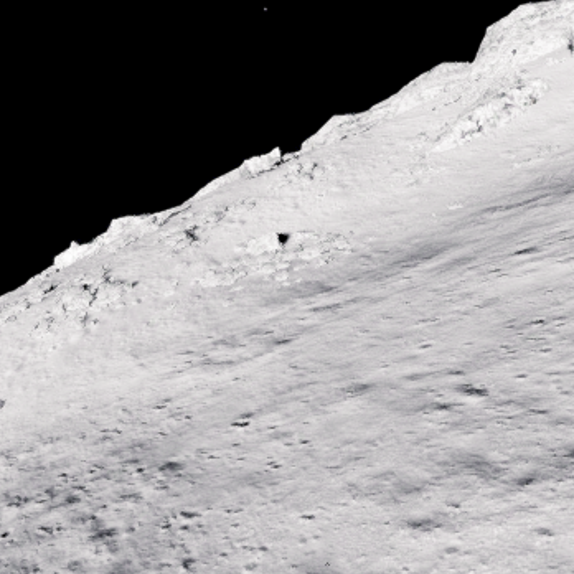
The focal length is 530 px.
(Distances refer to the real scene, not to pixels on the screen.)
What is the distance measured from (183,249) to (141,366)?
15.5 m

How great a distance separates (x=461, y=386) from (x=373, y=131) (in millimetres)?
45825

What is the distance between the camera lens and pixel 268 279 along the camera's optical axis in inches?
1355

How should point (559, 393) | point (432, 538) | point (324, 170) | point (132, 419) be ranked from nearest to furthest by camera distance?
point (432, 538), point (559, 393), point (132, 419), point (324, 170)

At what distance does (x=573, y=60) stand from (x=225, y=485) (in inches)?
2050

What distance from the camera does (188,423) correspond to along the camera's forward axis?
20.2 m

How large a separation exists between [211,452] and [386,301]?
10.5 meters

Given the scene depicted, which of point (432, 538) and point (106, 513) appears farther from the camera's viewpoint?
point (106, 513)

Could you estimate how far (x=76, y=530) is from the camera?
1614 cm

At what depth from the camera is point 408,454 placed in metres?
12.5

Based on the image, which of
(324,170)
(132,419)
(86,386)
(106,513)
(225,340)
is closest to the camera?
(106,513)

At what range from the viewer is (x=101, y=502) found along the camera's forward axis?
1711 centimetres

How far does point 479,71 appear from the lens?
189 ft

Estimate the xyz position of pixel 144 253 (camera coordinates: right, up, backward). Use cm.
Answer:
(-1142, 259, -4612)

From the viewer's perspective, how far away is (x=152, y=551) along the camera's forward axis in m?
13.4

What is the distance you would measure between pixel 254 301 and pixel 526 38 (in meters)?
46.2

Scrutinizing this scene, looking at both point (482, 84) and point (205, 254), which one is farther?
point (482, 84)

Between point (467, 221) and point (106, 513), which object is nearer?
point (106, 513)

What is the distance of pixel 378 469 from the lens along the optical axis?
12.5m

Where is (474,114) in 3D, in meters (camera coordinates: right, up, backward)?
(16.31, 14.78, -44.92)

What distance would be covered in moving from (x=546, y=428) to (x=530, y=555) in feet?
11.6

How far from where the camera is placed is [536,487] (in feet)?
32.4

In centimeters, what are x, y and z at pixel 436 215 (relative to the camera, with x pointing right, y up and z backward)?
(1014, 475, -3481)
